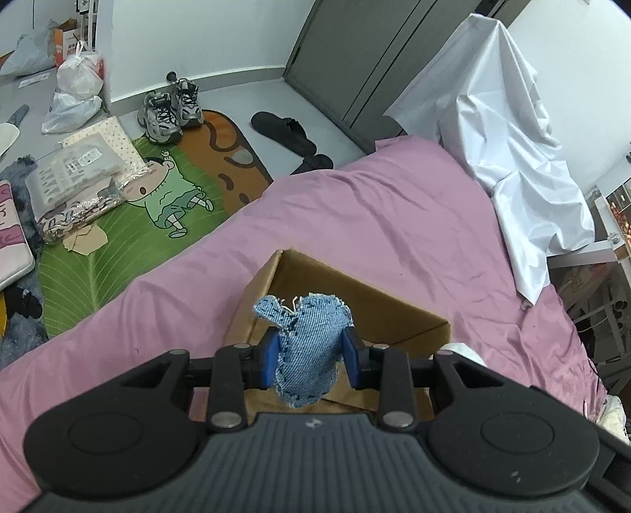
the point at [402, 32] range from camera: 82.9cm.
real distance the point at [189, 32] to the point at [73, 174]: 64.9cm.
the point at [122, 320] camera range: 20.8cm.
the point at [307, 261] or the point at [73, 174] in front: The point at [307, 261].
distance from camera to the point at [189, 32]: 75.2cm.
depth of the point at [388, 208]: 39.2cm.
line length the point at [402, 32] to the point at [307, 261]: 114.2cm.
depth at the point at [520, 80]: 47.8cm.
